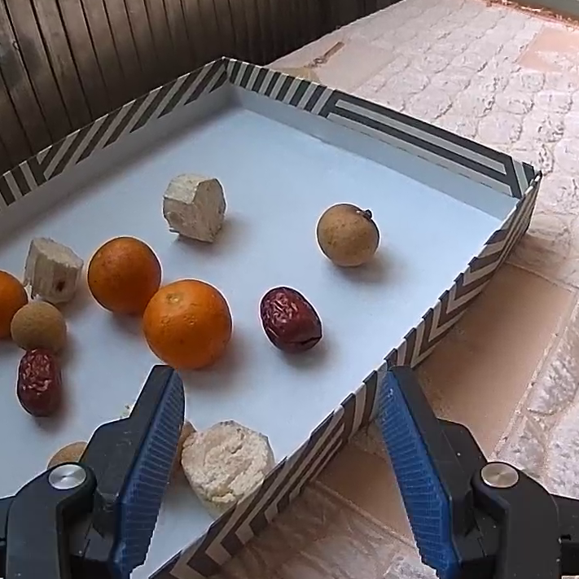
If the wrinkled red date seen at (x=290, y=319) were picked up and set down at the orange seen at (x=186, y=319), it would have traveled across the image to the left.
Measured along the camera's axes, the move that sends the small brown fruit seen at (x=348, y=234) to where the orange seen at (x=186, y=319) is comes to 2.5 inches to the left, 1.2 inches down and 1.1 inches back.
